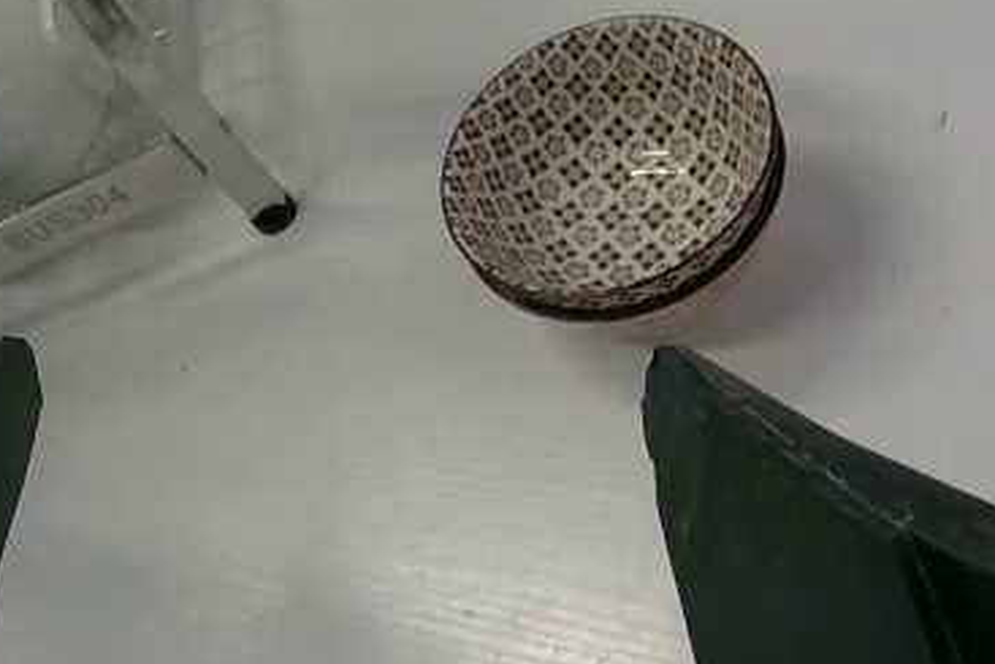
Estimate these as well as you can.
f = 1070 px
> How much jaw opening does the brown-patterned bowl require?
For the brown-patterned bowl, the width is 116 millimeters.
